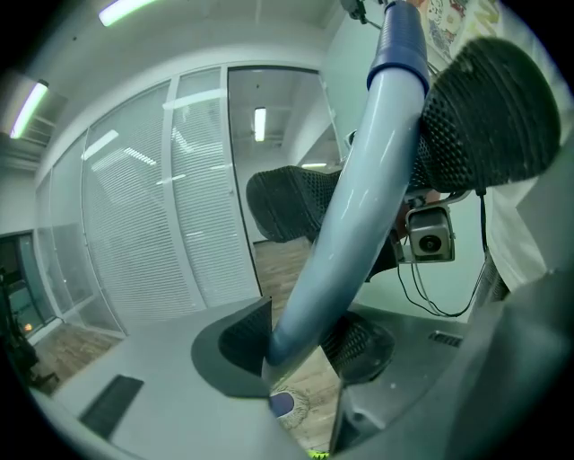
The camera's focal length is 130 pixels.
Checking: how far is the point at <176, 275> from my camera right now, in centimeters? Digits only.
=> 81.8
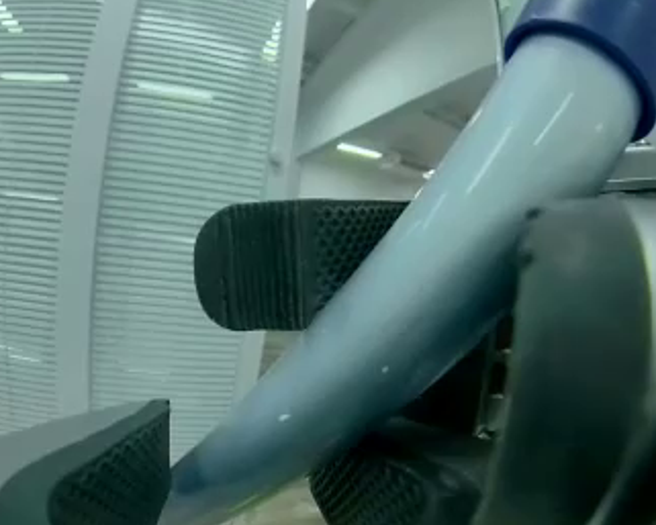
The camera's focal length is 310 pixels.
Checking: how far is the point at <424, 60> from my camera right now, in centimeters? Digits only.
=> 228.8
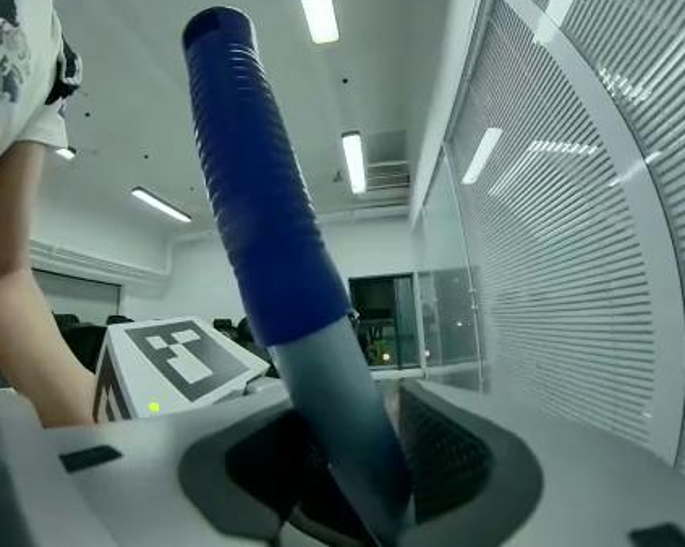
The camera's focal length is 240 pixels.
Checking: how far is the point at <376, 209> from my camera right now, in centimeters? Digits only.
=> 416.9
